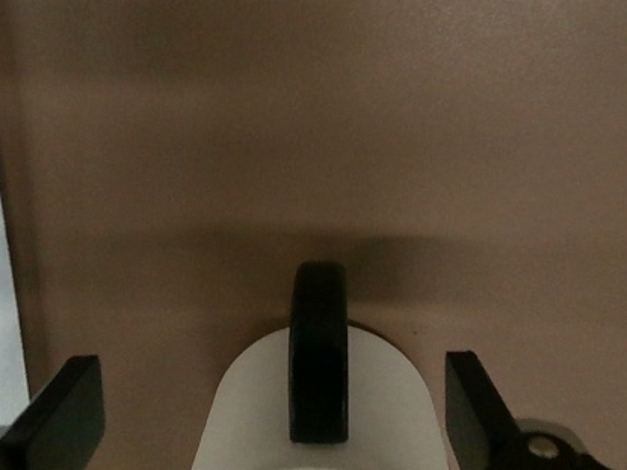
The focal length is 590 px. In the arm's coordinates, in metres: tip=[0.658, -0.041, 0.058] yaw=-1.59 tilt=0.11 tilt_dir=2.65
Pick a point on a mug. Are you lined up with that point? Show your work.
Mug: at (319, 432)
Going straight down, the gripper lands at: (290, 273)
Error right in the picture ≈ 0.012 m
Error up in the picture ≈ -0.015 m
Picture right, in the arm's axes = (cos(yaw), sin(yaw)) = (cos(-1.59), sin(-1.59)) = (-0.019, -1.000)
Picture up, in the arm's axes = (-sin(yaw), cos(yaw)) = (1.000, -0.019)
Move = error right · picture right + error up · picture up = 0.012 · (-0.019, -1.000) + (-0.015) · (1.000, -0.019) = (-0.015, -0.012) m
New position = tip + move = (0.658, -0.041) + (-0.015, -0.012) = (0.643, -0.053) m
Distance to move = √((-0.015)² + (-0.012)²) = 0.019 m
Lined up (within 0.02 m)? 0.019 < 0.02, so yes
